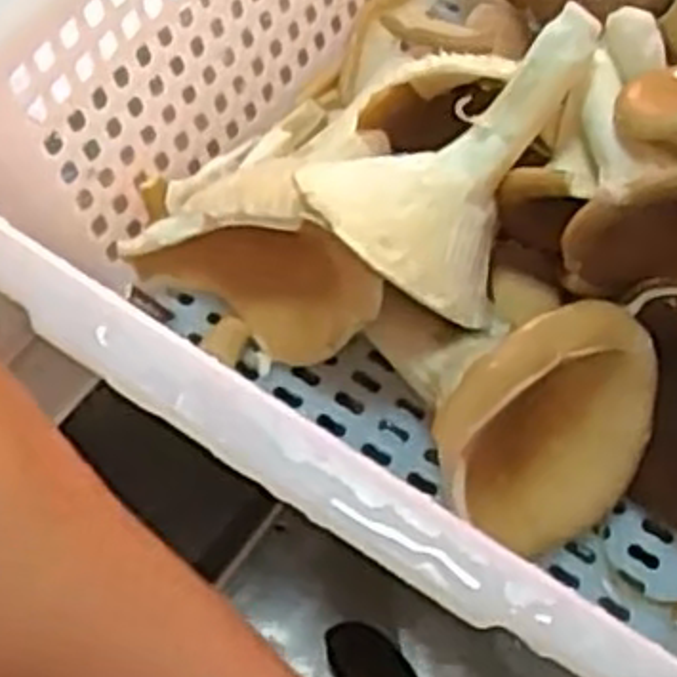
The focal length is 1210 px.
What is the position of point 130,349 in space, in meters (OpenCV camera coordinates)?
(-0.051, 0.002, 0.312)

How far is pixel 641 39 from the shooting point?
0.385m

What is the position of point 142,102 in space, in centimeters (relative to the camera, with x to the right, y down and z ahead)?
(-6.7, -8.2, 42.1)

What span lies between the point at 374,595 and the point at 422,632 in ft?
0.102

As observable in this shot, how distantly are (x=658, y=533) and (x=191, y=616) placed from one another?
0.527ft

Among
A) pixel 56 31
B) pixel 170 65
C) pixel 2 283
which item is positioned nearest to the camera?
pixel 2 283

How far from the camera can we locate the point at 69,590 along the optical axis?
1.029ft

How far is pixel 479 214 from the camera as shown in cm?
37.9

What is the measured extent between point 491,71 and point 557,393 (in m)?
0.108

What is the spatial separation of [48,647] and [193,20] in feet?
0.715

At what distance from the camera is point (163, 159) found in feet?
1.446

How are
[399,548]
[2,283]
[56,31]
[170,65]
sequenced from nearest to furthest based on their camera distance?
[399,548]
[2,283]
[56,31]
[170,65]

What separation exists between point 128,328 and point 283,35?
0.629 ft

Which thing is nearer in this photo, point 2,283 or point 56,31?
point 2,283

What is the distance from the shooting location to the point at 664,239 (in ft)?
1.175

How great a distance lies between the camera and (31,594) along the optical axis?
0.312m

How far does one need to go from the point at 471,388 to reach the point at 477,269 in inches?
2.22

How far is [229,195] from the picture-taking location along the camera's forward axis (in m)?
0.392

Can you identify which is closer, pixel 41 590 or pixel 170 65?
pixel 41 590

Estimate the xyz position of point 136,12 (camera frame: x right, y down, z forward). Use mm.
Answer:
(-66, -108, 401)

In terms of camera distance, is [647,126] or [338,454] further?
[647,126]

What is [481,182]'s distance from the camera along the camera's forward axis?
1.226 feet

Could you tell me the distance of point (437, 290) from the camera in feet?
1.198
